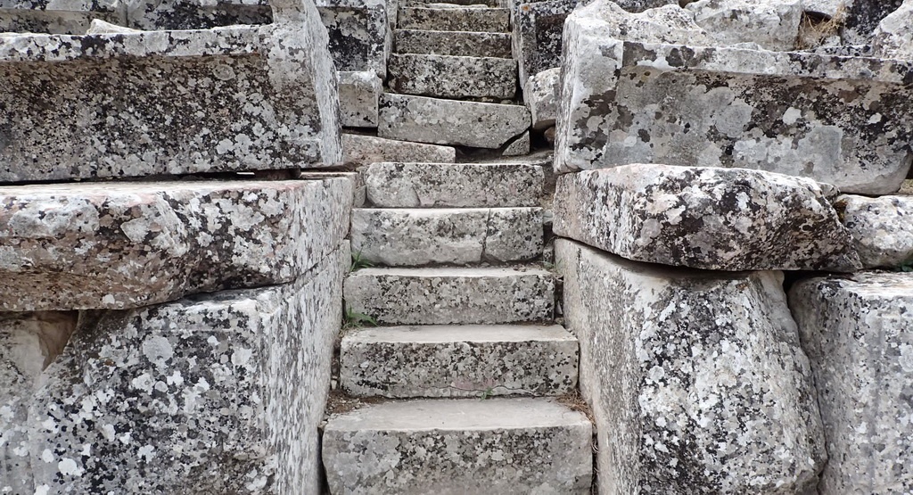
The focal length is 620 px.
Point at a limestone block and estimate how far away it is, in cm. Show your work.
Position in the image: (706, 218)
Edge pixels: (555, 202), (848, 232)
Size in pixels = √((848 − 555)² + (232 − 202)²) = 295 px
True size ≈ 88.0 cm
Depth = focal length × true size ÷ size in pixels = 620 × 88.0 ÷ 295 = 184.9 cm
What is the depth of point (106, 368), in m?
1.731
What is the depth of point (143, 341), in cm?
173.4
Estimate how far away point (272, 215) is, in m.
1.928
